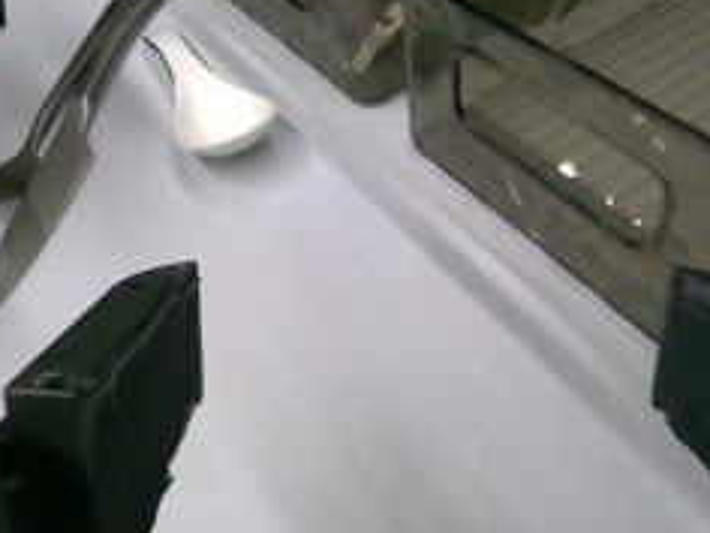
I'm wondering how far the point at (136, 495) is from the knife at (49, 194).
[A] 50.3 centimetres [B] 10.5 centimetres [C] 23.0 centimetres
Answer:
[C]
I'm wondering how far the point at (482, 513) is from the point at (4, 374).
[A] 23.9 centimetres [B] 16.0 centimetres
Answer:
[B]
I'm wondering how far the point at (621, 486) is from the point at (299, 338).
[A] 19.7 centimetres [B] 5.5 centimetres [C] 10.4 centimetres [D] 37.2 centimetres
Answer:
[C]
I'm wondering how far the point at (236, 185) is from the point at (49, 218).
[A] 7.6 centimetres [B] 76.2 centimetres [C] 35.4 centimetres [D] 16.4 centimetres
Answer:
[A]
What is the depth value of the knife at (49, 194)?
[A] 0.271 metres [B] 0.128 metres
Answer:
[A]
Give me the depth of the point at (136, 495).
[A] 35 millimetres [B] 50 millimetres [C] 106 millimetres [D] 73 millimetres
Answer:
[D]
